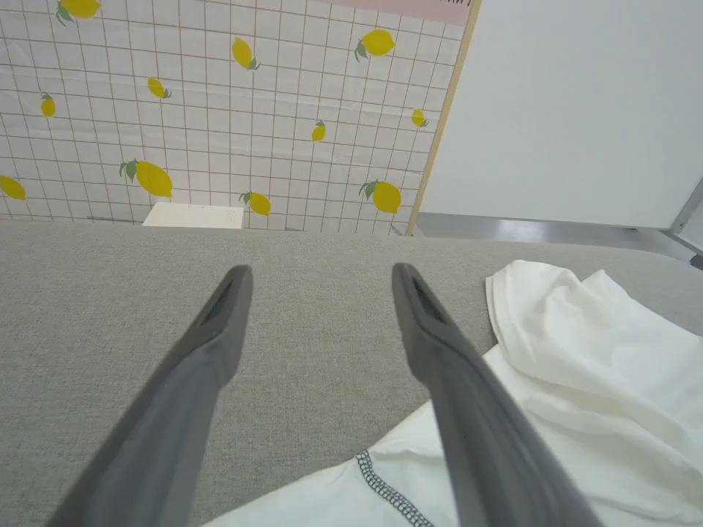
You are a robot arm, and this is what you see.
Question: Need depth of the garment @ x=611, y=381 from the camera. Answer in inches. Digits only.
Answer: 10.9

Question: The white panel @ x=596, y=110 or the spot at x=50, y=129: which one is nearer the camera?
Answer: spot at x=50, y=129

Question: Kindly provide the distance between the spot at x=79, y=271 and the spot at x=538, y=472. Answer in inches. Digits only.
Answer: 14.3

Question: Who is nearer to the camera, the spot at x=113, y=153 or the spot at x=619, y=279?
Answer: spot at x=619, y=279

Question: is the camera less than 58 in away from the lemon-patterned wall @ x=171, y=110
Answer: Yes

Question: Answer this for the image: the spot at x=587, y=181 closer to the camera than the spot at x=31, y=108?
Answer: No

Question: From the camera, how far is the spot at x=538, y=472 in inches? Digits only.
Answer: 2.2

